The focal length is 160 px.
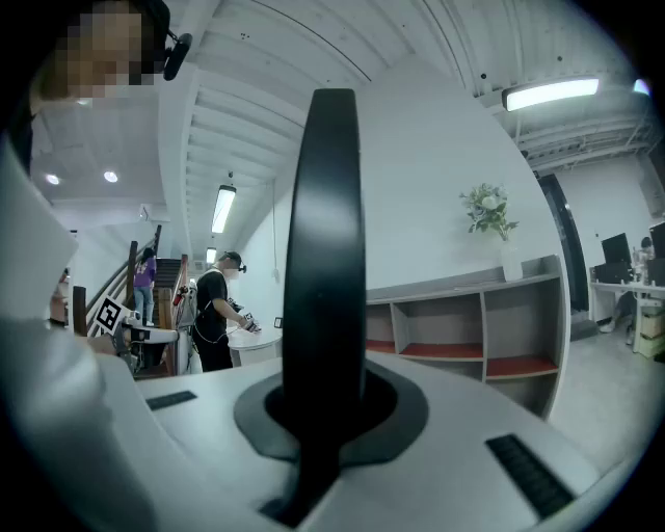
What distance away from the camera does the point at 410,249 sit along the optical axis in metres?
0.650

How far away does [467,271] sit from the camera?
483 millimetres

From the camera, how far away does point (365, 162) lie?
0.832m

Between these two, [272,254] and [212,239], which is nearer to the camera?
[272,254]

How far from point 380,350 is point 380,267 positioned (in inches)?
15.14

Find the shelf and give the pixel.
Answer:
(478, 333)

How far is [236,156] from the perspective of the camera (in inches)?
56.28

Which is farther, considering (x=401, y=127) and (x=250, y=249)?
(x=250, y=249)

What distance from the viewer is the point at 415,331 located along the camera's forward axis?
2.024 ft

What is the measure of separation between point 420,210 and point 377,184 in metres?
0.291

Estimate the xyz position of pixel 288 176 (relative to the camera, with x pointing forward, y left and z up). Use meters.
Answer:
(1.604, 0.518, 1.047)

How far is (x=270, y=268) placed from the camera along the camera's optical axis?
1.782 metres

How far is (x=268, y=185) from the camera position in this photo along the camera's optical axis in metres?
1.963

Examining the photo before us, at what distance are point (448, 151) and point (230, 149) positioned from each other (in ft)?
6.601

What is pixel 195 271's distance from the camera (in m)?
3.325

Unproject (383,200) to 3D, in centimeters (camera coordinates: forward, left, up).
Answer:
(74.9, -25.7, 34.9)

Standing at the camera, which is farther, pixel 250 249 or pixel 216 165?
pixel 250 249

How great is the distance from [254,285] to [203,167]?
5.796 feet
